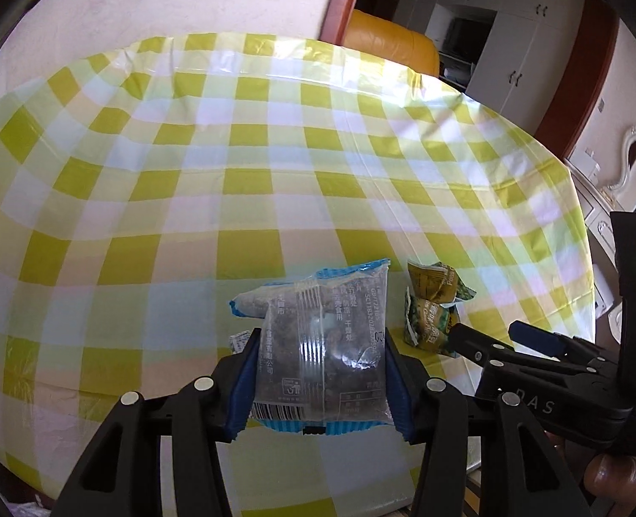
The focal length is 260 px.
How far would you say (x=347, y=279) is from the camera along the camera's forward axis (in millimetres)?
115

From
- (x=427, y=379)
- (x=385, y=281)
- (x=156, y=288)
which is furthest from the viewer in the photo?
(x=156, y=288)

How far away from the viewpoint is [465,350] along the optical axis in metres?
0.136

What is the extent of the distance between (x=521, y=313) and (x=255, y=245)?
12.58 inches

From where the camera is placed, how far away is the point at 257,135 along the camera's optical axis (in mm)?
351

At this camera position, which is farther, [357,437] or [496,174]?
[496,174]

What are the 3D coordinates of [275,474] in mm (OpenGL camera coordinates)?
(-26, -129, -115)

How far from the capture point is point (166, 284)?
183mm

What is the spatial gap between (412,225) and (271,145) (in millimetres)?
221

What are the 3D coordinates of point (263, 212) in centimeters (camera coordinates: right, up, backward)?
(-5.5, 4.7, -25.8)

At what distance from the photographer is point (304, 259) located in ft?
0.751

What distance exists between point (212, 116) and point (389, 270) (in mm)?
345

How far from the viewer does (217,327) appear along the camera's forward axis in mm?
172

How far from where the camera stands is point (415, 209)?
32.5 centimetres

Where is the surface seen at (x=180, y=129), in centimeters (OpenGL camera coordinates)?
(-20.5, 19.4, -31.6)

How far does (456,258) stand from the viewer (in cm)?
27.9

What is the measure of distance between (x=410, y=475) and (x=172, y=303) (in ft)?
0.703

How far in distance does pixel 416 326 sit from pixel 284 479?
14.4 centimetres

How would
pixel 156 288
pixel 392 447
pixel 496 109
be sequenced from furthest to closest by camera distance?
pixel 496 109 → pixel 156 288 → pixel 392 447

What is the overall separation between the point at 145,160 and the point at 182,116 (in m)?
0.108

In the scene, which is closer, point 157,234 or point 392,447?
point 392,447

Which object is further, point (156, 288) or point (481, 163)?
point (481, 163)

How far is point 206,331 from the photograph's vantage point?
0.550ft
